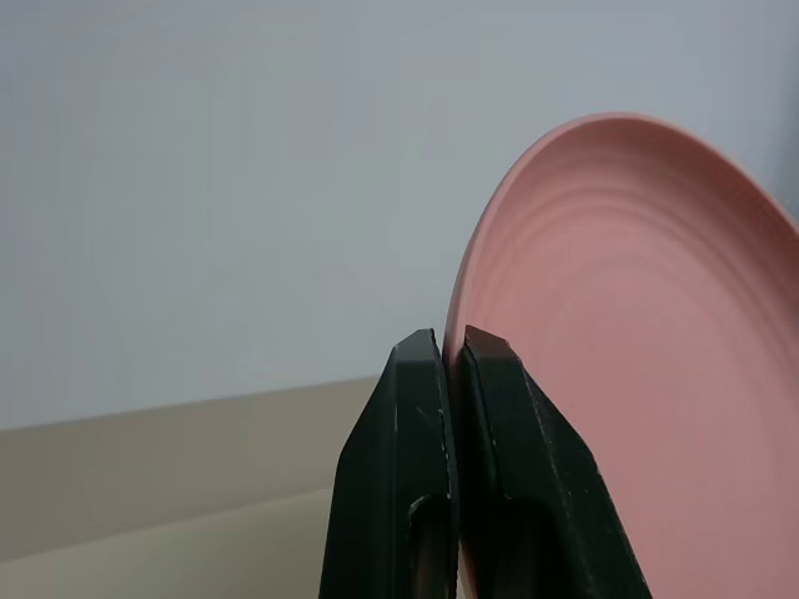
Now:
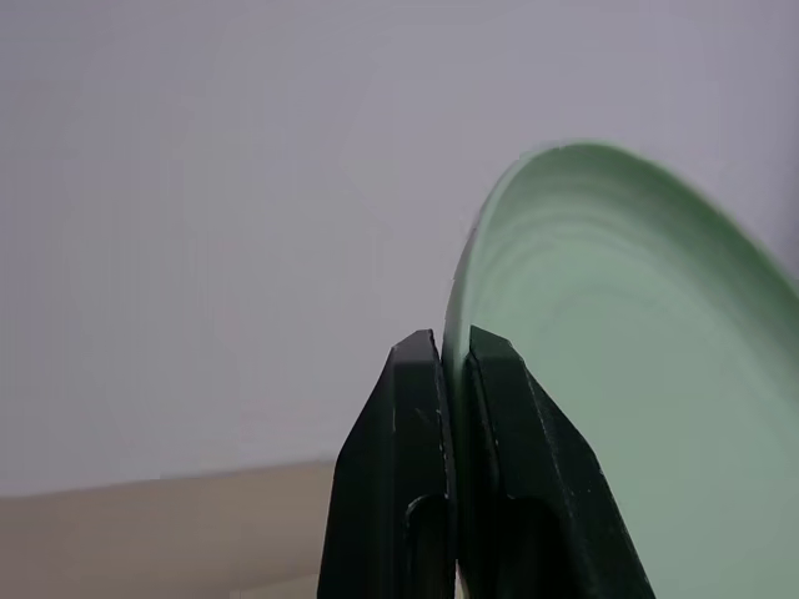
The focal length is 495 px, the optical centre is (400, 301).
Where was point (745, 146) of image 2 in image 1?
[760, 66]
